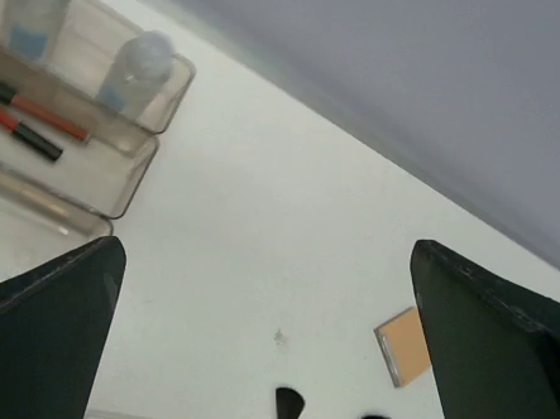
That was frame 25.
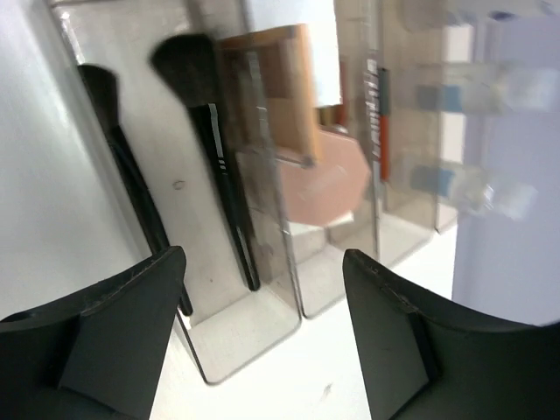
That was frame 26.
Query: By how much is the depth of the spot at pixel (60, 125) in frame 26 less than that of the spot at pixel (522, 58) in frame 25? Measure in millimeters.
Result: 288
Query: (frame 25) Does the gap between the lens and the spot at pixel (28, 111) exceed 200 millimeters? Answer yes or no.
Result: Yes
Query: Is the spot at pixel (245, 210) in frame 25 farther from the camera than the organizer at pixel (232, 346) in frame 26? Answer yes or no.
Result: Yes
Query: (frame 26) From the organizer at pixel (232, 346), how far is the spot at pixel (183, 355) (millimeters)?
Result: 53
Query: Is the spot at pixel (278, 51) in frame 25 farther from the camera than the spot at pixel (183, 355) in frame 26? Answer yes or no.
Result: Yes
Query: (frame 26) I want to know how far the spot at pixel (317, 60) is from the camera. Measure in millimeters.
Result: 215
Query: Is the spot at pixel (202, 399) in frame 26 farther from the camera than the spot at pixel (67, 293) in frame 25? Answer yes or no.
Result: Yes
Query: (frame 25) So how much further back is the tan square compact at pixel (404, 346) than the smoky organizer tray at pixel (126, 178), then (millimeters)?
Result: 114
